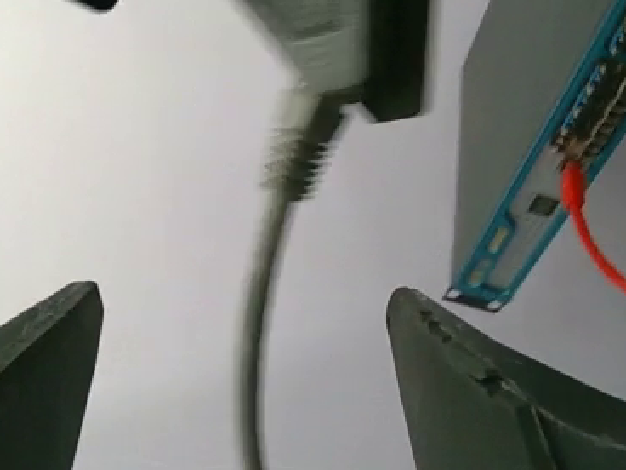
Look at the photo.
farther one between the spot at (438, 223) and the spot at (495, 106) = the spot at (438, 223)
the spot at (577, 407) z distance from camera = 76 mm
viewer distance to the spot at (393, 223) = 707 mm
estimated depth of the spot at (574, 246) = 699 mm
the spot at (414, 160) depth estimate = 702 mm
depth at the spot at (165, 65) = 729 mm
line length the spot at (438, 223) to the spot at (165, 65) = 345 mm
